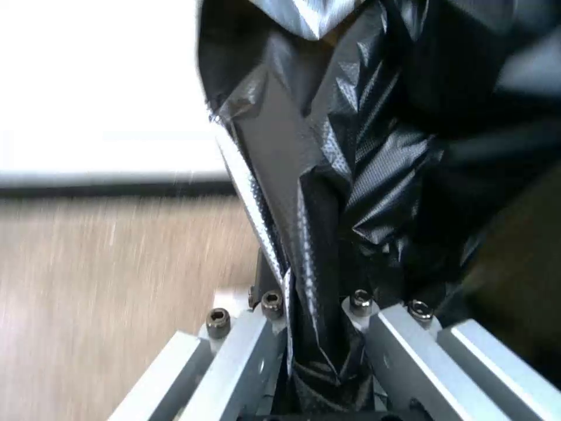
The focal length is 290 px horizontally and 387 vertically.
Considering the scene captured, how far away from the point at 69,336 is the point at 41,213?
18.6 centimetres

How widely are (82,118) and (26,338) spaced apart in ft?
0.79

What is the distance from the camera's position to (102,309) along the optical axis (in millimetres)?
422

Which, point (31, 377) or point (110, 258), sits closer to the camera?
point (31, 377)

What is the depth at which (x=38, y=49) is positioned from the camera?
1.159 ft

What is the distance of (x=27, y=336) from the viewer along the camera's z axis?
1.267ft

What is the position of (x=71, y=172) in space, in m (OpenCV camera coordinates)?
(-0.338, -0.049, 0.454)

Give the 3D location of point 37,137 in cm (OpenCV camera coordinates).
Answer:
(-35.6, -8.4, 41.1)

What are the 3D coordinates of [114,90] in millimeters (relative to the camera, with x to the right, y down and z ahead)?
(-237, -132, 402)

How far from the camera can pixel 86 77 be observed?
1.259 feet

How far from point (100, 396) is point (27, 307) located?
156 mm

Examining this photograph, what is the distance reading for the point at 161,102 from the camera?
428 millimetres

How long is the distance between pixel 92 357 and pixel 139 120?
264 millimetres

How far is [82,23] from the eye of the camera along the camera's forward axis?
349mm

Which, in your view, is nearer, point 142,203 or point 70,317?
point 70,317

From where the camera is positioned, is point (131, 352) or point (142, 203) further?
point (142, 203)

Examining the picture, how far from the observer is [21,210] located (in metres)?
0.47

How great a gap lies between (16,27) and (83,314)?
0.29 meters

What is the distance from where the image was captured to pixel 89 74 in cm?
38.3

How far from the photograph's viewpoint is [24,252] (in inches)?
17.47

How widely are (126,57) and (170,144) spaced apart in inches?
4.60
